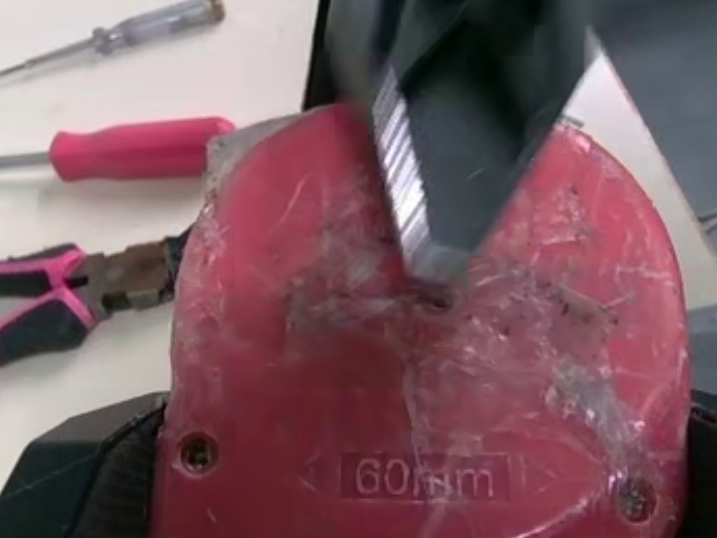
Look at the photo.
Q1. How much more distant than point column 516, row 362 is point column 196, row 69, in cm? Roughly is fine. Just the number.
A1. 32

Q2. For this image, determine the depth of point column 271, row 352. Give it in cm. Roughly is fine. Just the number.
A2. 9

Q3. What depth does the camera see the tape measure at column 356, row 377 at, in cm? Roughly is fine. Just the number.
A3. 9

